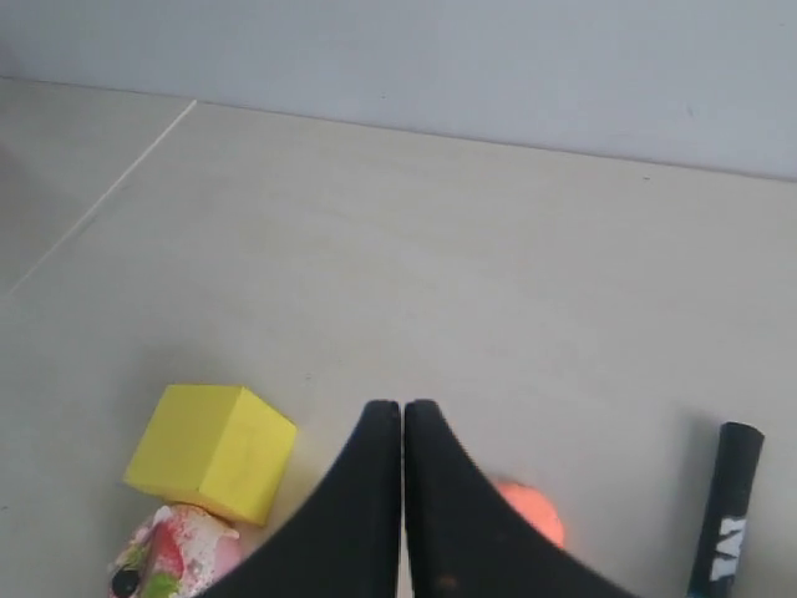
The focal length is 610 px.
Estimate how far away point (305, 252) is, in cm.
50.0
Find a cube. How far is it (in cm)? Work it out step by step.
Pixel: (214, 447)
Edges: (150, 423), (283, 472)
Apparent size = sqrt((283 - 150)**2 + (472 - 423)**2) = 142 px
True size ~ 8.4 cm
Depth = focal length * true size / apparent size = 610 * 8.4 / 142 = 36.1 cm
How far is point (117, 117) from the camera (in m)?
0.863
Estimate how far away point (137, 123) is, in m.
0.816
